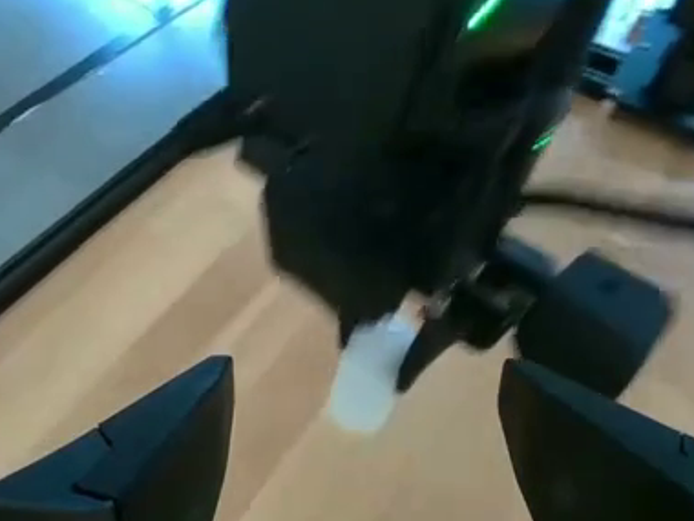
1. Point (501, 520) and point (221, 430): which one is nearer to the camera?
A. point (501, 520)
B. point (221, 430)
B
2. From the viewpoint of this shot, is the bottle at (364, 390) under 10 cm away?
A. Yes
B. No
B
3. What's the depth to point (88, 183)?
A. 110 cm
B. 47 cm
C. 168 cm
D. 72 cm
C
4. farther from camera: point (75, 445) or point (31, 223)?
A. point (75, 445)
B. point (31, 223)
B
